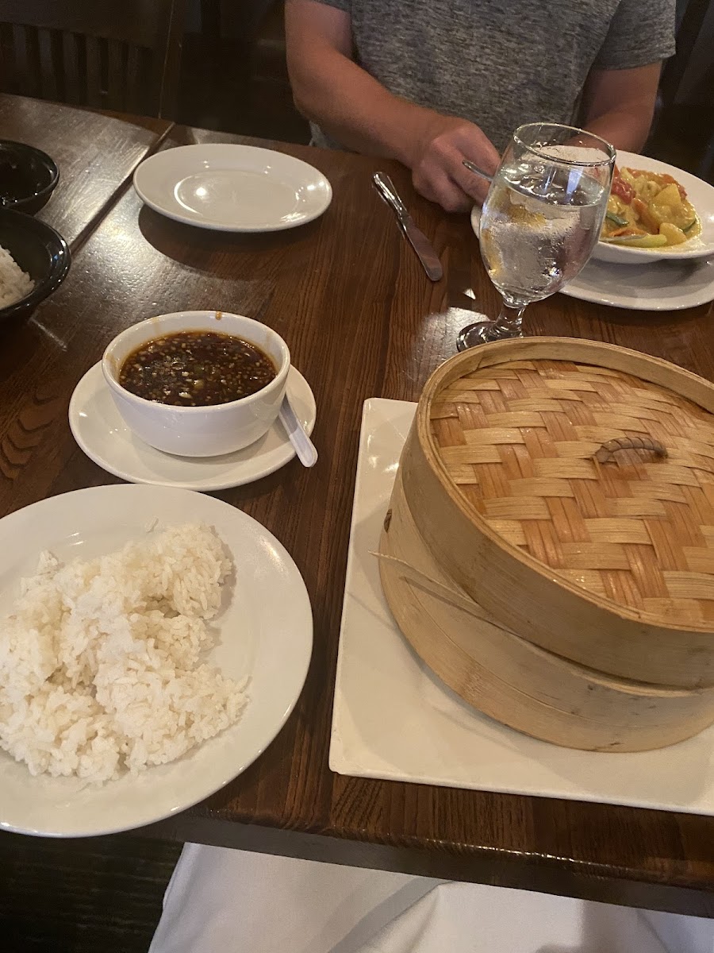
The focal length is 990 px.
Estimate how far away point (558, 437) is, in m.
0.527
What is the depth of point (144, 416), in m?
0.601
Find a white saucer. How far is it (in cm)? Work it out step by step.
Position in the image: (168, 467)
Endpoints: (73, 434), (294, 452)
Apparent size = sqrt((294 - 73)**2 + (452 - 434)**2) = 222 px
Real size ~ 14.2 cm
Depth = focal length * real size / apparent size = 990 * 14.2 / 222 = 63.3 cm
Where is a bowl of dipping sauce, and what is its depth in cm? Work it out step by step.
Position in the image: (197, 381)
Endpoints: (105, 380), (286, 381)
Apparent size = sqrt((286 - 105)**2 + (381 - 380)**2) = 181 px
Real size ~ 11.9 cm
Depth = focal length * real size / apparent size = 990 * 11.9 / 181 = 65.1 cm
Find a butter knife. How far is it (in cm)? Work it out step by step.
Position in the image: (409, 227)
Endpoints: (376, 172), (439, 279)
Apparent size = sqrt((439 - 376)**2 + (279 - 172)**2) = 124 px
Real size ~ 11.4 cm
Depth = focal length * real size / apparent size = 990 * 11.4 / 124 = 91.0 cm
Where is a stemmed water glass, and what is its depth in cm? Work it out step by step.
Position in the image: (541, 220)
Endpoints: (491, 340), (577, 129)
Apparent size = sqrt((577 - 491)**2 + (340 - 129)**2) = 228 px
Real size ~ 16.7 cm
Depth = focal length * real size / apparent size = 990 * 16.7 / 228 = 72.5 cm
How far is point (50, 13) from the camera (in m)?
1.173
